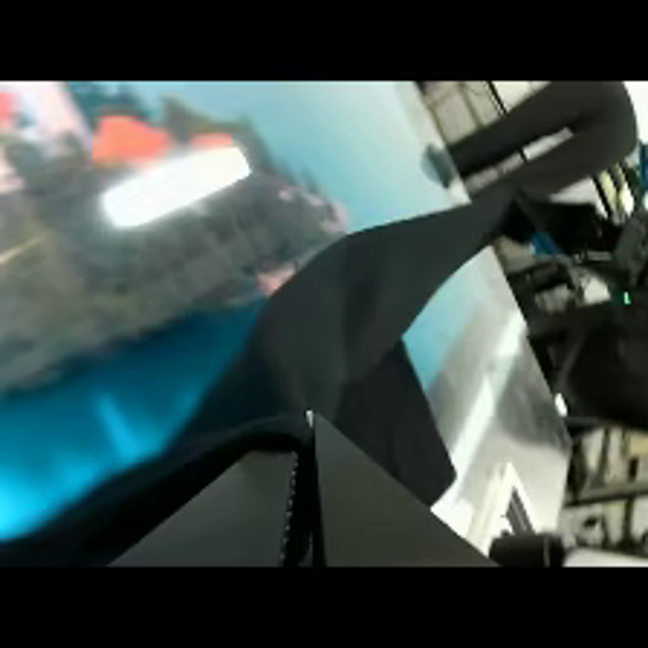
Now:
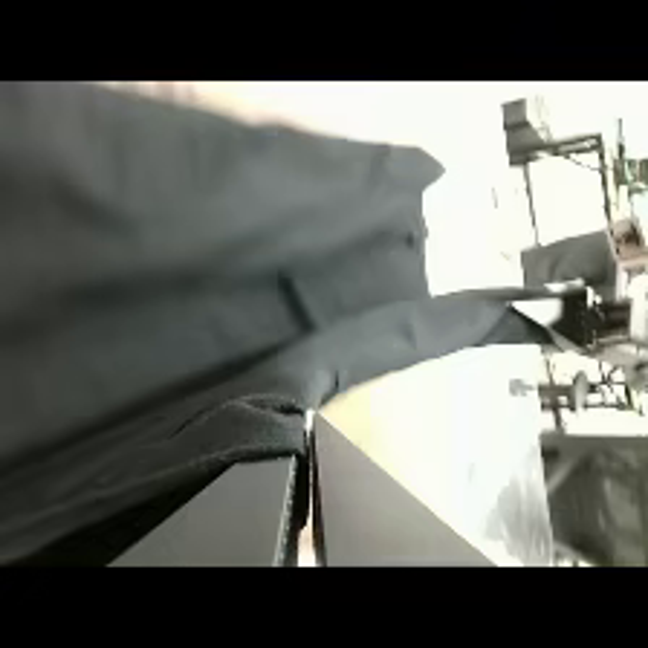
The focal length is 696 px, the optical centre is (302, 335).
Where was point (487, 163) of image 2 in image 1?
[401, 116]
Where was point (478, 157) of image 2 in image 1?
[390, 115]
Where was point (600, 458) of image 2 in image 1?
[608, 329]
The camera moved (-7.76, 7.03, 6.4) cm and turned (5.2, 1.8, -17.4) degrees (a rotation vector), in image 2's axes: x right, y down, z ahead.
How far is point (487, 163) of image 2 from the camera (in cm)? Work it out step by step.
Match in image 1: (401, 116)
Lens distortion: small
Without the rotation = (401, 116) rotated by (-5.2, -1.8, 17.4) degrees = (427, 219)
Shift in x = 427 - 487 = -60 px
Pixels from centre = 427 - 302 = 125 px
Depth = (focal length × move right - pixels from centre × move ahead) / shift = (696 × (-7.76) - 125 × 6.4) / (-60) = (-5400.96 - 800) / (-60) = -6200.96 / (-60) = 103.3 cm
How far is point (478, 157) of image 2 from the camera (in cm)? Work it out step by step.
Match in image 1: (390, 115)
Lens distortion: small
Without the rotation = (390, 115) rotated by (-5.2, -1.8, 17.4) degrees = (417, 214)
Shift in x = 417 - 478 = -61 px
Pixels from centre = 417 - 302 = 115 px
Depth = (focal length × move right - pixels from centre × move ahead) / shift = (696 × (-7.76) - 115 × 6.4) / (-61) = (-5400.96 - 736) / (-61) = -6136.96 / (-61) = 100.6 cm
